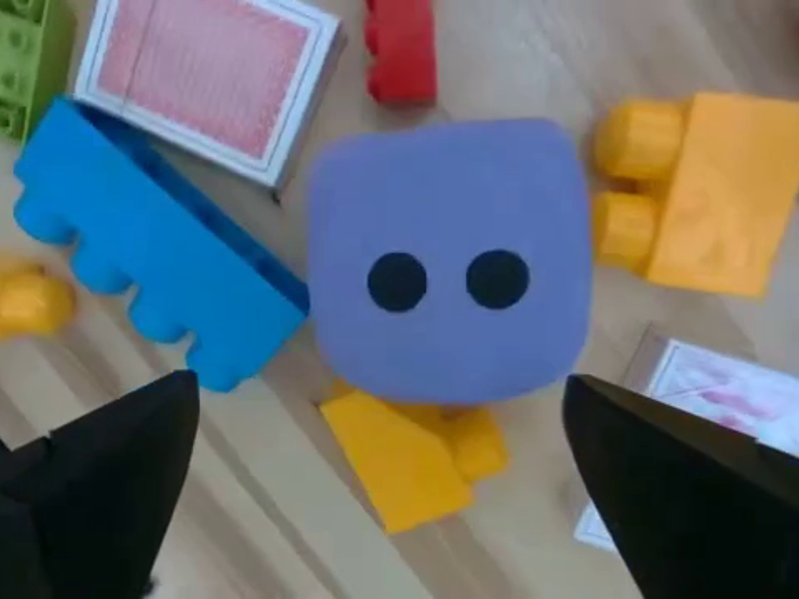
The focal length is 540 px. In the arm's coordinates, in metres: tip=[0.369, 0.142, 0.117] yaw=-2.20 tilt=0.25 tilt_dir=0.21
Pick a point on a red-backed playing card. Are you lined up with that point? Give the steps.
Red-backed playing card: at (208, 75)
Going straight down, the gripper lands at: (402, 334)
Offset right in the picture ≈ -0.080 m
Offset up in the picture ≈ 0.086 m
Picture right, in the arm's axes = (cos(yaw), sin(yaw)) = (cos(-2.20), sin(-2.20)) = (-0.589, -0.808)
Picture up, in the arm's axes = (-sin(yaw), cos(yaw)) = (0.808, -0.589)
Move = offset right · picture right + offset up · picture up = -0.080 · (-0.589, -0.808) + 0.086 · (0.808, -0.589) = (0.117, 0.014) m
New position = tip + move = (0.369, 0.142) + (0.117, 0.014) = (0.486, 0.156) m
Length of the move = √(0.117² + 0.014²) = 0.118 m
Lined up (within 0.02 m)? 0.118 ≥ 0.02, so no
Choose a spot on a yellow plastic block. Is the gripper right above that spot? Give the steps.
Yellow plastic block: at (709, 183)
Going straight down, the gripper lands at: (402, 334)
Offset right in the picture ≈ 0.096 m
Offset up in the picture ≈ 0.044 m
Picture right, in the arm's axes = (cos(yaw), sin(yaw)) = (cos(-2.20), sin(-2.20)) = (-0.589, -0.808)
Picture up, in the arm's axes = (-sin(yaw), cos(yaw)) = (0.808, -0.589)
Move = offset right · picture right + offset up · picture up = 0.096 · (-0.589, -0.808) + 0.044 · (0.808, -0.589) = (-0.021, -0.103) m
New position = tip + move = (0.369, 0.142) + (-0.021, -0.103) = (0.348, 0.039) m
Length of the move = √((-0.021)² + (-0.103)²) = 0.105 m
Lined up (within 0.02 m)? 0.105 ≥ 0.02, so no
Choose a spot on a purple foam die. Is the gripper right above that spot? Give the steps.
Purple foam die: at (448, 285)
Going straight down, the gripper lands at: (402, 334)
Offset right in the picture ≈ 0.012 m
Offset up in the picture ≈ 0.015 m
Picture right, in the arm's axes = (cos(yaw), sin(yaw)) = (cos(-2.20), sin(-2.20)) = (-0.589, -0.808)
Picture up, in the arm's axes = (-sin(yaw), cos(yaw)) = (0.808, -0.589)
Move = offset right · picture right + offset up · picture up = 0.012 · (-0.589, -0.808) + 0.015 · (0.808, -0.589) = (0.005, -0.019) m
New position = tip + move = (0.369, 0.142) + (0.005, -0.019) = (0.374, 0.123) m
Length of the move = √(0.005² + (-0.019)²) = 0.01965 m
Lined up (within 0.02 m)? 0.01965 < 0.02, so yes
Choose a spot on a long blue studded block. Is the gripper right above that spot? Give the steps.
Long blue studded block: at (160, 273)
Going straight down, the gripper lands at: (402, 334)
Offset right in the picture ≈ -0.099 m
Offset up in the picture ≈ 0.009 m
Picture right, in the arm's axes = (cos(yaw), sin(yaw)) = (cos(-2.20), sin(-2.20)) = (-0.589, -0.808)
Picture up, in the arm's axes = (-sin(yaw), cos(yaw)) = (0.808, -0.589)
Move = offset right · picture right + offset up · picture up = -0.099 · (-0.589, -0.808) + 0.009 · (0.808, -0.589) = (0.066, 0.075) m
New position = tip + move = (0.369, 0.142) + (0.066, 0.075) = (0.435, 0.217) m
Length of the move = √(0.066² + 0.075²) = 0.100 m
Lined up (within 0.02 m)? 0.100 ≥ 0.02, so no
